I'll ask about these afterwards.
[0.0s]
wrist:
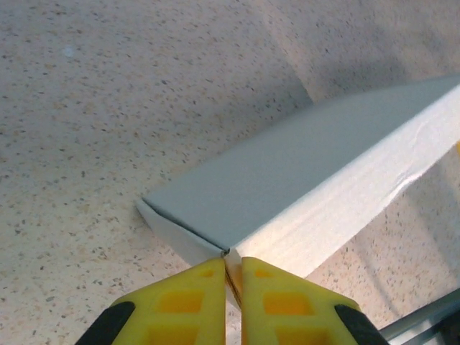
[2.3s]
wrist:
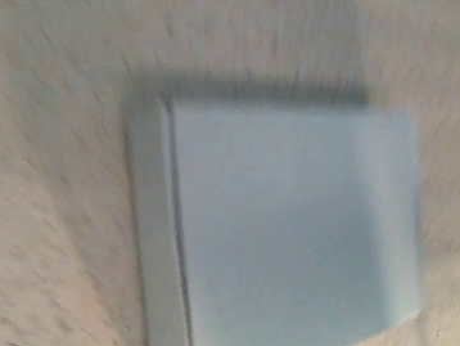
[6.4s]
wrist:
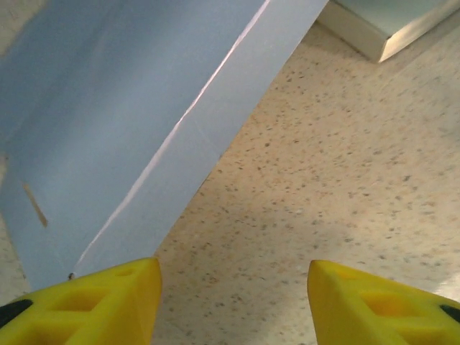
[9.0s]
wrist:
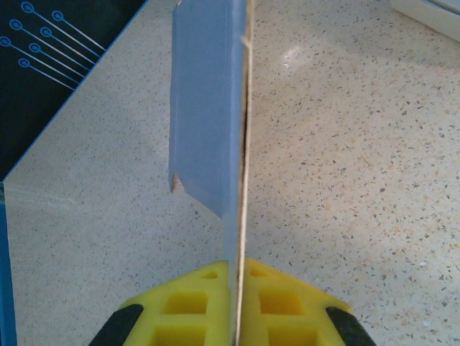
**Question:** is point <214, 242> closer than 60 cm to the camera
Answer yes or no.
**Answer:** Yes.

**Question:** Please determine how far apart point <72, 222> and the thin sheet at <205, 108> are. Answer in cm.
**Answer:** 31.4 cm.

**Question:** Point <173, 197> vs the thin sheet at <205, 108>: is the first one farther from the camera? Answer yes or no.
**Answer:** Yes.

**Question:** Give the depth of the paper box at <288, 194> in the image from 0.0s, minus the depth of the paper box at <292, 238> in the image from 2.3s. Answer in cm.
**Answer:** -12.0 cm.

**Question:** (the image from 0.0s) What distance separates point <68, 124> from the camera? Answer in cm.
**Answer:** 19.9 cm.

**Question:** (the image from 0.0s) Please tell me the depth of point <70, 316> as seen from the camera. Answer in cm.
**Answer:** 17.8 cm.

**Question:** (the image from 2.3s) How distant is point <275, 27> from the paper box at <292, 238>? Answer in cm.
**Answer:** 12.2 cm.

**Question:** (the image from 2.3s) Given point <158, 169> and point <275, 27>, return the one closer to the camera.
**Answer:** Point <158, 169>.

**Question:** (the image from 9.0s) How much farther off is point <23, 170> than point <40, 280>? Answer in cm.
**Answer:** 13.5 cm.

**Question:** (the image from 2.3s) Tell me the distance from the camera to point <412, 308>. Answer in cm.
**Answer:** 32.1 cm.

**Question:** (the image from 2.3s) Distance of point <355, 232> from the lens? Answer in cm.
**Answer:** 28.1 cm.

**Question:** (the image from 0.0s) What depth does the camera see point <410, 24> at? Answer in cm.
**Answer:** 37.8 cm.

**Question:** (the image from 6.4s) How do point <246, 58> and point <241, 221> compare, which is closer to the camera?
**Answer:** Point <246, 58>.

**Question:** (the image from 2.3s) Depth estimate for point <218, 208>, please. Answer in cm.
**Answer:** 21.2 cm.

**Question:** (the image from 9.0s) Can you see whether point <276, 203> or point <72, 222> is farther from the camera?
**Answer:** Point <72, 222>.

